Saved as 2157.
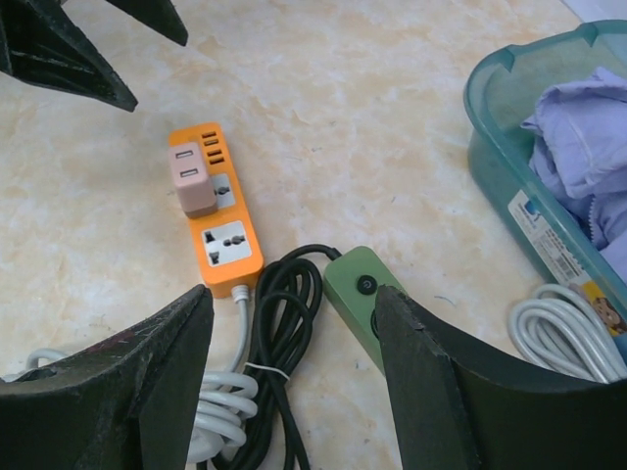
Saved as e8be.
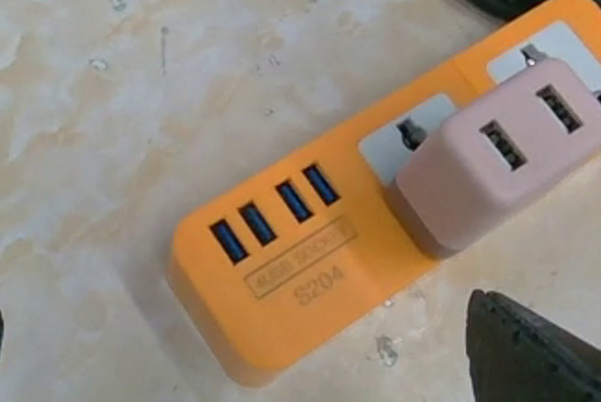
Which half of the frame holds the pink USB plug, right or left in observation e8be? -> Right.
